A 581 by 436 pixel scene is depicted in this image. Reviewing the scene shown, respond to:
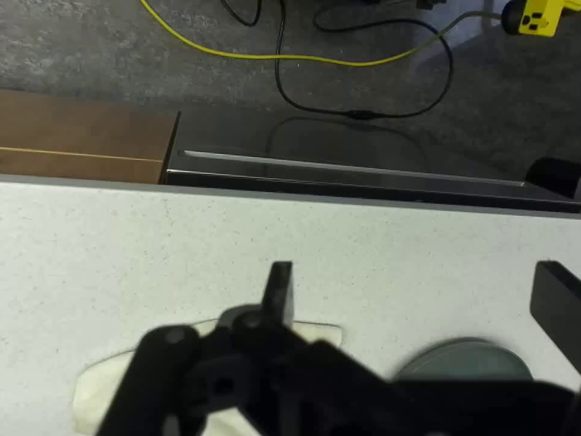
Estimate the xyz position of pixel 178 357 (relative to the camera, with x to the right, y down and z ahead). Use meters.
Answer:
(-0.025, 0.032, 0.103)

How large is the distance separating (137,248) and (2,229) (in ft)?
0.391

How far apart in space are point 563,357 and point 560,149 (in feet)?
3.868

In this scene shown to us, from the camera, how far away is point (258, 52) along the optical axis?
50.16 inches

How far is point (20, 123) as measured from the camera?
726 millimetres

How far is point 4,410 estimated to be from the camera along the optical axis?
1.661 feet

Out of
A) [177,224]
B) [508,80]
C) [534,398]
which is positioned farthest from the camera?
[508,80]

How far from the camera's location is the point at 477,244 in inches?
21.83

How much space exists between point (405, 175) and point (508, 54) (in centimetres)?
103.9

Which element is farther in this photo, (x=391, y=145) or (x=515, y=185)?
(x=391, y=145)

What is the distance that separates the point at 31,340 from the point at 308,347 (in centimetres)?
48.3

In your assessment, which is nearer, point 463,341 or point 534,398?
point 534,398

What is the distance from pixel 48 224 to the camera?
447mm

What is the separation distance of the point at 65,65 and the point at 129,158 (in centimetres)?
79.2

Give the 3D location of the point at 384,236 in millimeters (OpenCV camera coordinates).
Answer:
(113, 22, 522)

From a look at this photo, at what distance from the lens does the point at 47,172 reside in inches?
19.29

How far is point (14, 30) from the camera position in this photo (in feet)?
3.787

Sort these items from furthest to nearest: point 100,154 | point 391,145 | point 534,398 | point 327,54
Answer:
point 327,54
point 391,145
point 100,154
point 534,398

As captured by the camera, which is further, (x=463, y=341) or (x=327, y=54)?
(x=327, y=54)

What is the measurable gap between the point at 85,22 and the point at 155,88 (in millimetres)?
221

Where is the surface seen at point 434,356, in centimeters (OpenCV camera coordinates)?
(19.8, 19.1, 59.6)

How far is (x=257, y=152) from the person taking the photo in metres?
0.669

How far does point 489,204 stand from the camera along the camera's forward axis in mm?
592
